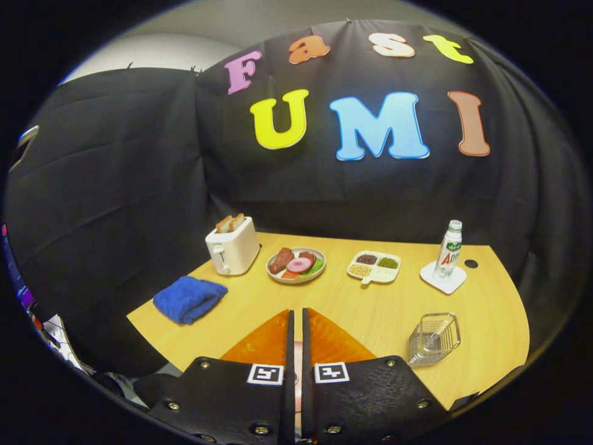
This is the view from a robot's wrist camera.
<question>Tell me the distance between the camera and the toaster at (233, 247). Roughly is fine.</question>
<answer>604 mm</answer>
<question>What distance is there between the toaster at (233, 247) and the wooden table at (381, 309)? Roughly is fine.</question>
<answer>468 mm</answer>
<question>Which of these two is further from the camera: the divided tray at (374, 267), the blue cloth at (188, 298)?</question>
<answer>The divided tray</answer>
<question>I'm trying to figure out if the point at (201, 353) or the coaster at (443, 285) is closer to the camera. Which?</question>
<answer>The point at (201, 353)</answer>
